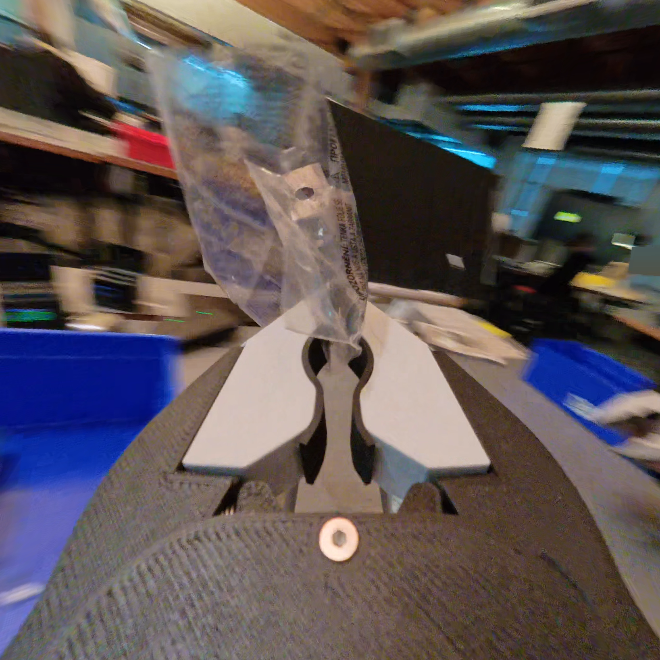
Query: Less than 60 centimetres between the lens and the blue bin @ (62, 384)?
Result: yep
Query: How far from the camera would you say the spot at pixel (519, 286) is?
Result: The spot at pixel (519, 286) sits 299.4 centimetres from the camera.
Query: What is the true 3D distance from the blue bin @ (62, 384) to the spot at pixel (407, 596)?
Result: A string stretched from the blue bin @ (62, 384) to the spot at pixel (407, 596) would measure 38.6 centimetres.
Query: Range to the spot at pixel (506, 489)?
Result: The spot at pixel (506, 489) has a depth from the camera of 6.1 centimetres.
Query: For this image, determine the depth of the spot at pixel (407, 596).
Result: The range from the camera to the spot at pixel (407, 596) is 4.5 centimetres.
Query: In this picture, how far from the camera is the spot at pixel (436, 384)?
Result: From the viewpoint of this photo, the spot at pixel (436, 384) is 8.3 centimetres away.
